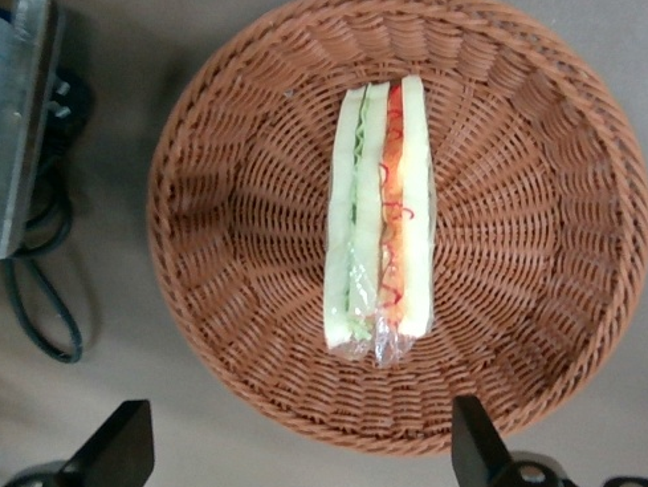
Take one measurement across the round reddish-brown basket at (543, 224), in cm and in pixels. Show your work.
True span ≈ 28.8 cm
Edge pixels: (159, 283), (638, 150)
Span in pixels = √((638 - 159)² + (283 - 150)²) = 497 px
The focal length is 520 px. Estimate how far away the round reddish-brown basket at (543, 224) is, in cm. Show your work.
Distance from the camera = focal length · true span / span in pixels = 520 · 28.8 / 497 = 30.1 cm
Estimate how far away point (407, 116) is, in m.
0.275
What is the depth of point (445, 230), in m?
0.329
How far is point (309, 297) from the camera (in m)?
0.363
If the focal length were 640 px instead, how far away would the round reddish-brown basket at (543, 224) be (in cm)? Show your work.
Distance from the camera = focal length · true span / span in pixels = 640 · 28.8 / 497 = 37.1 cm
